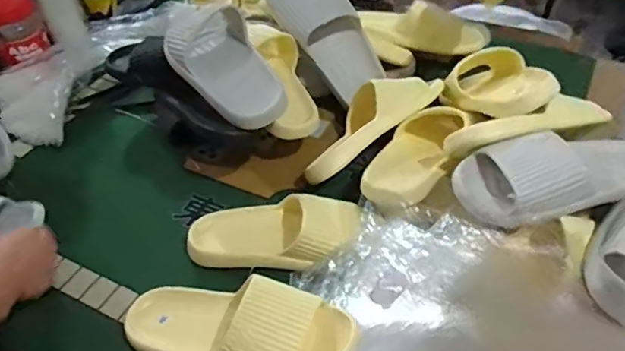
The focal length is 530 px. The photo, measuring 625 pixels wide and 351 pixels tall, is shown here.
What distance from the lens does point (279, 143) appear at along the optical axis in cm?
81.0

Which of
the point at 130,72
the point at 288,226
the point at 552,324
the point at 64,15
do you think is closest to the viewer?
the point at 552,324

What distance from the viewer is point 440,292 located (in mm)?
569

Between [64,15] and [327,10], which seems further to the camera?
[64,15]

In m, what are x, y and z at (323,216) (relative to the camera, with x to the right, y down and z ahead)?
(0.014, 0.049, 0.632)

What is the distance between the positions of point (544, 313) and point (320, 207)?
0.896 feet

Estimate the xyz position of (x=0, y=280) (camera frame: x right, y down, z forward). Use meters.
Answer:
(-0.319, 0.108, 0.537)

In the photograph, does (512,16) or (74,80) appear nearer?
(74,80)

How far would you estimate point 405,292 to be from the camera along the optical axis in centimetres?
56.5

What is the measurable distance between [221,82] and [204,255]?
223mm

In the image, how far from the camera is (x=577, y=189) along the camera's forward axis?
59.2 cm

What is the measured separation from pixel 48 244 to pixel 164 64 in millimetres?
333

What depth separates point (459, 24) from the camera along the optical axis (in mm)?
888

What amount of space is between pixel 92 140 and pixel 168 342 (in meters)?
0.400

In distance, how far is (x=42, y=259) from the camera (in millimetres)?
576

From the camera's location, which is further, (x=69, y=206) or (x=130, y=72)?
(x=130, y=72)

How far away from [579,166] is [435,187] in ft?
0.525

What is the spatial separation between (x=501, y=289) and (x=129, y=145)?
57.1cm

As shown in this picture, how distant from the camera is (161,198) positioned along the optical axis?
0.726 metres

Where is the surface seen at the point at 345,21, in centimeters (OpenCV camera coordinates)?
(4.8, -22.4, 78.7)

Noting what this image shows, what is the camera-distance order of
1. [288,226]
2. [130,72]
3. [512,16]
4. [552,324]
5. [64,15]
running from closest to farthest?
[552,324], [288,226], [130,72], [64,15], [512,16]

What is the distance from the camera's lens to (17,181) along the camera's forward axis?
29.37 inches

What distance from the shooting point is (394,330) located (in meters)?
0.550
